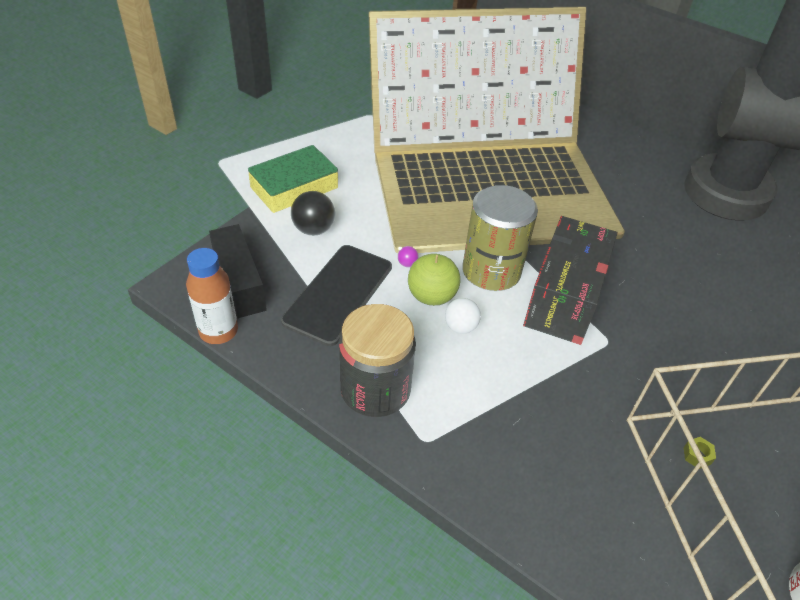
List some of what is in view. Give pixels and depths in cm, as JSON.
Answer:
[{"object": "nut", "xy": [704, 448], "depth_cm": 68.9}, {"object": "jar", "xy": [376, 359], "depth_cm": 62.8}]

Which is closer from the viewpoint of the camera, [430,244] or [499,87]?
[430,244]

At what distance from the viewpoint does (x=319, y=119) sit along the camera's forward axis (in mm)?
2284

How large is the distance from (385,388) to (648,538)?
27.9 centimetres

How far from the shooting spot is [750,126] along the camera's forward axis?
856 mm

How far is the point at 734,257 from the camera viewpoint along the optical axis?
89.5cm

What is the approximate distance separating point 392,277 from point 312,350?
146mm

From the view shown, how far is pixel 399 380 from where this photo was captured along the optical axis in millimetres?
660

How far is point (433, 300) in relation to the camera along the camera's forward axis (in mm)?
780

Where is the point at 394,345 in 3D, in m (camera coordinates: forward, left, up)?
(0.637, 0.005, -0.042)

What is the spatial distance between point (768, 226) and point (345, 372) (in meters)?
0.649

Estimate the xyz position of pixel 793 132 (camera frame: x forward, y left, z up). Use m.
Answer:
(0.848, -0.489, 0.208)

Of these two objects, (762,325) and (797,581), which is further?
(762,325)

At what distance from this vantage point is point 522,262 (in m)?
0.808

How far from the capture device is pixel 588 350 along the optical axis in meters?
0.775

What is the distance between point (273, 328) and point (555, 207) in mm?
417

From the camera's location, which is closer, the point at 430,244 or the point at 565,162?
the point at 430,244

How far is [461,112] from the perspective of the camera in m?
0.988
